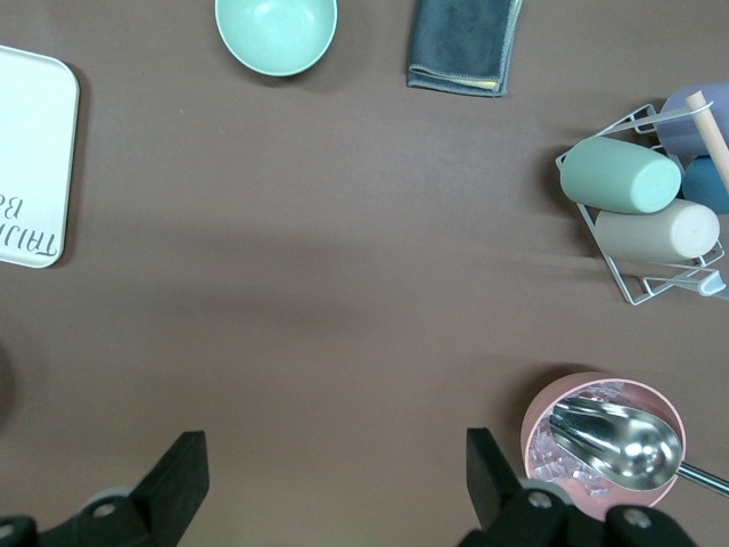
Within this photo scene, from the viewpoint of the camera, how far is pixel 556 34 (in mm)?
534

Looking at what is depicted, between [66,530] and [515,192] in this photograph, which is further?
[515,192]

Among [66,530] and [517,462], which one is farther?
[517,462]

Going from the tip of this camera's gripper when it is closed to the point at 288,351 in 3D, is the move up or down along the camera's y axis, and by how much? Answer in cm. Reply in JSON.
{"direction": "down", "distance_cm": 4.5}

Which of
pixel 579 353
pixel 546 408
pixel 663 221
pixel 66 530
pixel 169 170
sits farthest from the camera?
pixel 579 353

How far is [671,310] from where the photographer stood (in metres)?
0.59

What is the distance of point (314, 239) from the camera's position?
581mm

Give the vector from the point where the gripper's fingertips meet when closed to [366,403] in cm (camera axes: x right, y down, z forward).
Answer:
(0.9, 12.2, 45.8)

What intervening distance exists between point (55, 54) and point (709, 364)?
3.124 ft

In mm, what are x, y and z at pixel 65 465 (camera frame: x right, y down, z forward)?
(-443, 279, 641)

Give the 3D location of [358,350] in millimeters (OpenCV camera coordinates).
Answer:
(-12, 103, 607)

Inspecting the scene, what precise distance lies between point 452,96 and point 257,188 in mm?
272

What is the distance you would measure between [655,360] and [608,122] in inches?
13.04

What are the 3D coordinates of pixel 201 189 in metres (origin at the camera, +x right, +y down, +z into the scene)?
(-0.215, -0.111, 0.570)

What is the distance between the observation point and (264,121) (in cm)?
55.4

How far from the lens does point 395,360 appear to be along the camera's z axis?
610 millimetres

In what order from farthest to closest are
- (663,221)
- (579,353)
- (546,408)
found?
(579,353) > (546,408) > (663,221)

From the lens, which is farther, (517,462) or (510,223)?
(517,462)

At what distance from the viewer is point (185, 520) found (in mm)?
130

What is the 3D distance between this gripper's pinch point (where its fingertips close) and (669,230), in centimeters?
41.6

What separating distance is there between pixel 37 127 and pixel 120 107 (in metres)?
0.11

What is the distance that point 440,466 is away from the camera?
63.9cm

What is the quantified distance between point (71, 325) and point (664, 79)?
0.84 metres

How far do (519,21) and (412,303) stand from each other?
1.230ft

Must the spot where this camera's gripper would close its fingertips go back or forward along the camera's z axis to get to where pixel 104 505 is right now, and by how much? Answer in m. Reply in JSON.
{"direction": "back", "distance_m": 0.060}

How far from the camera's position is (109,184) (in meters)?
0.57

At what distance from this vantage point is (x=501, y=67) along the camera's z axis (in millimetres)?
533
